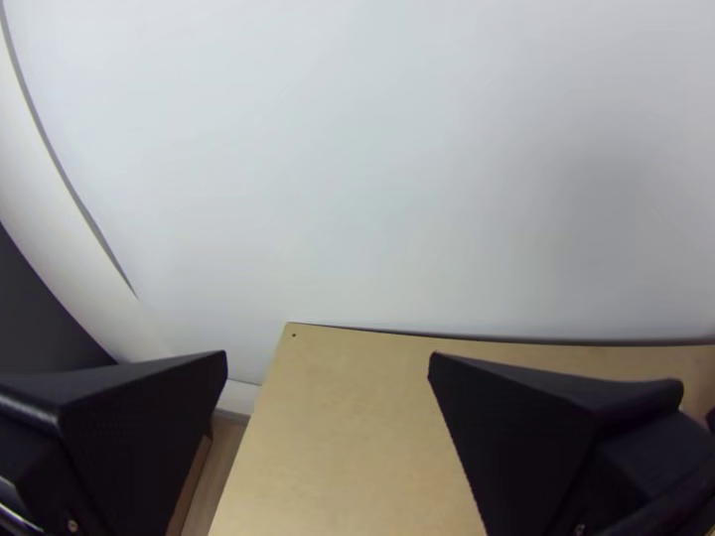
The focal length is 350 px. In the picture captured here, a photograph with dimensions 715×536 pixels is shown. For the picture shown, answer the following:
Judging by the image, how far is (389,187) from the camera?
407mm

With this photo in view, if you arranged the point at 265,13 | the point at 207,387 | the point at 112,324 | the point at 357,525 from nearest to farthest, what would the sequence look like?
the point at 207,387, the point at 265,13, the point at 357,525, the point at 112,324

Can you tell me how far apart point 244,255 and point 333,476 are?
0.368 m

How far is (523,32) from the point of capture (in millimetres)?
246

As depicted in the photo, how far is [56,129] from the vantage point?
1.263 feet

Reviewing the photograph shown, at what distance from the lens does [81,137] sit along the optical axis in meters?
0.396

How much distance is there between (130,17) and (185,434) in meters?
0.462

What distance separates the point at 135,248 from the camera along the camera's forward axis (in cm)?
57.2

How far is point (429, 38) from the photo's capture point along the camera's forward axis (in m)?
0.273

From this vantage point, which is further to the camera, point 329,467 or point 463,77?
point 329,467

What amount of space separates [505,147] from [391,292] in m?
0.285

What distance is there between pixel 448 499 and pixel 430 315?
0.300m

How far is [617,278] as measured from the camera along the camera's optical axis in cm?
44.0

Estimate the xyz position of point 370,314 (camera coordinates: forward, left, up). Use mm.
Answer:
(587, -23, -79)

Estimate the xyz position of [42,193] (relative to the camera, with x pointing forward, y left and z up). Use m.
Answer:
(0.502, 0.687, 0.172)

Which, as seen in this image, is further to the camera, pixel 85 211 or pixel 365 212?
pixel 85 211

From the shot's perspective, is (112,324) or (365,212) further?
(112,324)

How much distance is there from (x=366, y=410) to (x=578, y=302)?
1.288 feet

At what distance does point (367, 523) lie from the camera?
369 mm

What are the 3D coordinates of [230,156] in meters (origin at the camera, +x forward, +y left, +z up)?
(0.404, 0.160, 0.145)

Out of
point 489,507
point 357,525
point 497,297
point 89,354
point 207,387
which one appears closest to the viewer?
point 489,507

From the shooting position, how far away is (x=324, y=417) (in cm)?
49.2

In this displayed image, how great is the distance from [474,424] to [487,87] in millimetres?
330
